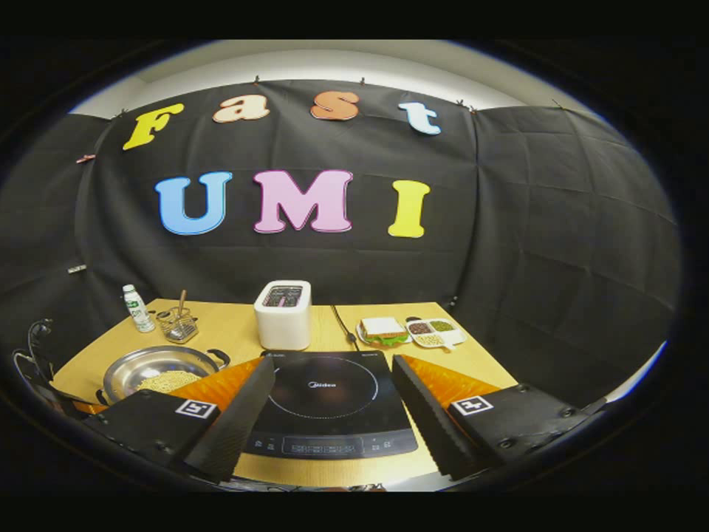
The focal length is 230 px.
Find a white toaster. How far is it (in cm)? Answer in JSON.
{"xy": [281, 305], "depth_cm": 49.2}
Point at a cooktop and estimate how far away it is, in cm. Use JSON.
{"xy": [337, 423], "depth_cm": 27.4}
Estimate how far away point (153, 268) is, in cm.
73.3
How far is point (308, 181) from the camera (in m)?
0.680
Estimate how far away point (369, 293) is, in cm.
87.2
